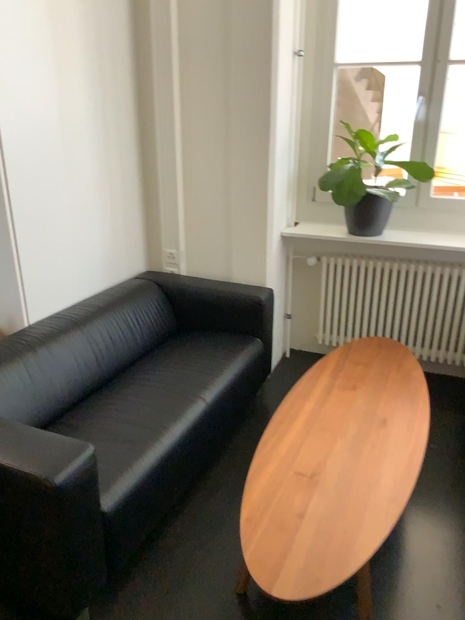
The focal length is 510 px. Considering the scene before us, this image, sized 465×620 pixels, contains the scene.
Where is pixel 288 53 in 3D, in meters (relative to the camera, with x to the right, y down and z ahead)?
(0.31, -1.37, 2.82)

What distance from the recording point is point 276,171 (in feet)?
9.41

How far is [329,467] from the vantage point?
1.79 meters

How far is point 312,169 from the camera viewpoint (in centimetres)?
330

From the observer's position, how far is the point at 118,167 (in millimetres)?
2914

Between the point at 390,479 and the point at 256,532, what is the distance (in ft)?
1.68

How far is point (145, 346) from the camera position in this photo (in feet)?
9.10

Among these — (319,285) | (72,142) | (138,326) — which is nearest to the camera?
(72,142)

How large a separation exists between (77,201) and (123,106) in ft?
2.15

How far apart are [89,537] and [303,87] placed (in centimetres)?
267

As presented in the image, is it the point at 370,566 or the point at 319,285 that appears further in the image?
the point at 319,285

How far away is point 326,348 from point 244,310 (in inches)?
35.2

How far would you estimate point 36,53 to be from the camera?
222 centimetres

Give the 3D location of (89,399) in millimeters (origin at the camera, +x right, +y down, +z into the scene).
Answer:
(-617, 419, 2234)

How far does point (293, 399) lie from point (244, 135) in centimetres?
146

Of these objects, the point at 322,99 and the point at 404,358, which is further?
the point at 322,99

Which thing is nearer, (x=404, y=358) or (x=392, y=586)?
(x=392, y=586)

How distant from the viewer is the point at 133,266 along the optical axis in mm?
3178

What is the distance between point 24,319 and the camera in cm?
236

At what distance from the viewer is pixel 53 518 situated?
1.47m

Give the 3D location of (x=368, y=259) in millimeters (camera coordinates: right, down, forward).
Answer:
(823, -266, 3096)

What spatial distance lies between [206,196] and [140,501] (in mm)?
1788

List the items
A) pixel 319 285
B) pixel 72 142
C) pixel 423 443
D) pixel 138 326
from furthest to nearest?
1. pixel 319 285
2. pixel 138 326
3. pixel 72 142
4. pixel 423 443
